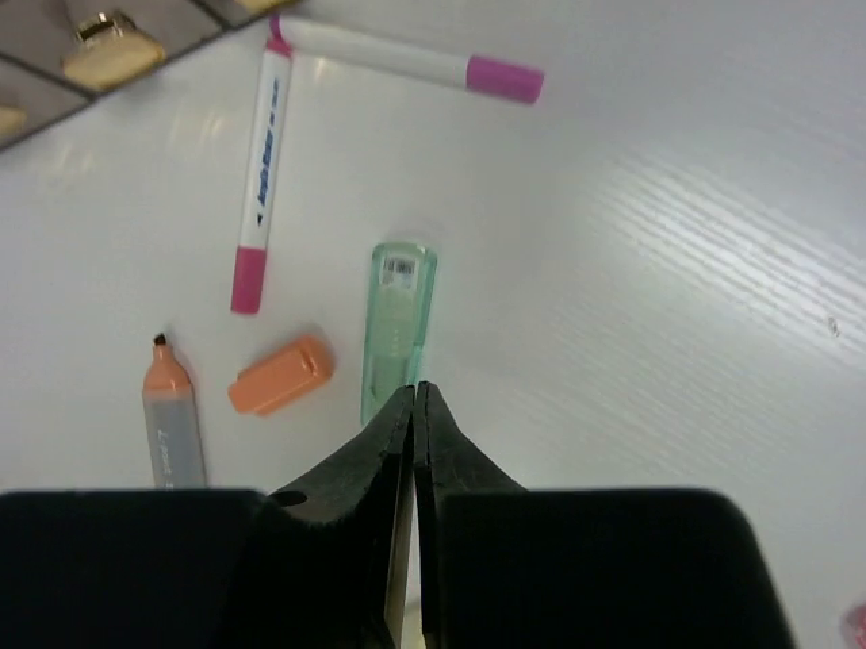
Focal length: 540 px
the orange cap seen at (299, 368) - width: 0.022 metres.
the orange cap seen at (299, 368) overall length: 0.049 metres.
